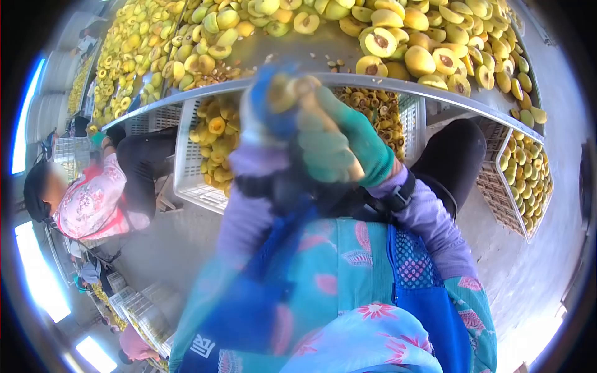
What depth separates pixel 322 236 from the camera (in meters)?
0.24

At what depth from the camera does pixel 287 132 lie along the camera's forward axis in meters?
0.26

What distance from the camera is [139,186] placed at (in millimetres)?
603

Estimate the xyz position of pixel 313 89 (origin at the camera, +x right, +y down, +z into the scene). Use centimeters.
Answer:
(1.0, -10.9, 19.3)

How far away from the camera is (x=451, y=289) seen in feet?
0.49

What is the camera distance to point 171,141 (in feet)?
2.18

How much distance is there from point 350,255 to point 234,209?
18.1cm

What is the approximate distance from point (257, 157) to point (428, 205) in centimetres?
25.0

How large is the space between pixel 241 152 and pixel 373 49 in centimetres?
29.6

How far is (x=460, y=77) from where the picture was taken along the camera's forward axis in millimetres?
248

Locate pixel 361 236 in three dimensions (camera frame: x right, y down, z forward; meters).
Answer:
(0.076, 0.064, 0.241)

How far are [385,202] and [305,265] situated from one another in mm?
139

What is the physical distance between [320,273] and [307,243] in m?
0.05

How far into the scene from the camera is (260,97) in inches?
9.60

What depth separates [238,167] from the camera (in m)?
0.25

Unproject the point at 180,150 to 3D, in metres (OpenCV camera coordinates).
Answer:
(-0.487, -0.147, 0.627)

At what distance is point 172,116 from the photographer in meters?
0.80
